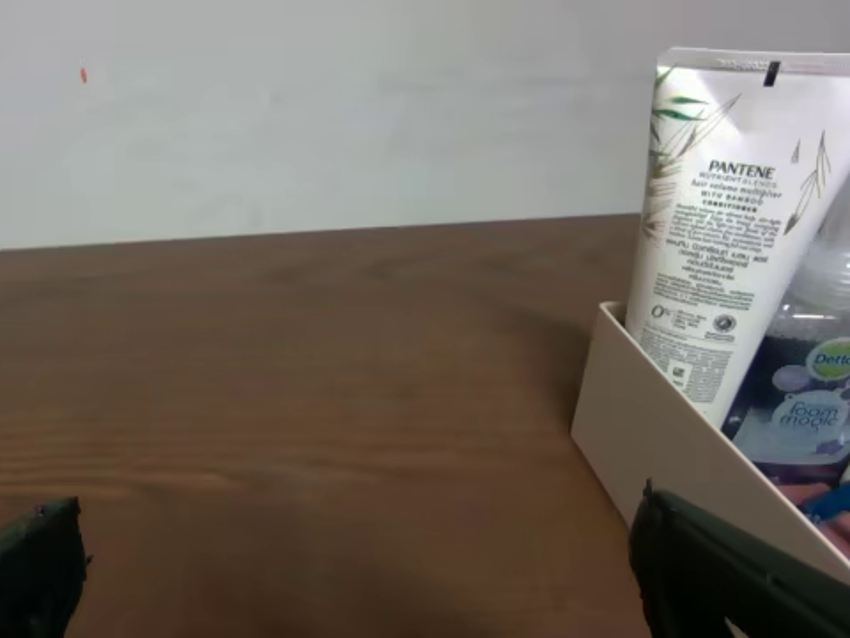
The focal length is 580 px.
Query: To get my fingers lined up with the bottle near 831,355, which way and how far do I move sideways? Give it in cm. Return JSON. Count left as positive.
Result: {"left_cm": -22.0}
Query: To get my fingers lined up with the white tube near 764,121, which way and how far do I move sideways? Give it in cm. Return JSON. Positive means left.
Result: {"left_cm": -15.4}
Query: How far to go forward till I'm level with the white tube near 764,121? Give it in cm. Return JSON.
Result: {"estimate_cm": 15.1}
